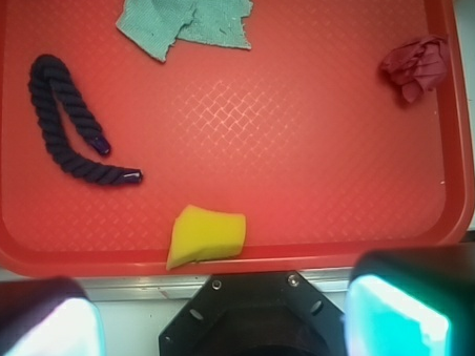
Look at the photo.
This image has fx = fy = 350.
(1) Is the red paper more than 72mm in width?
Options: No | Yes
Solution: No
(2) For this image, determine the depth of the red paper.
Options: 262mm | 472mm
Solution: 262mm
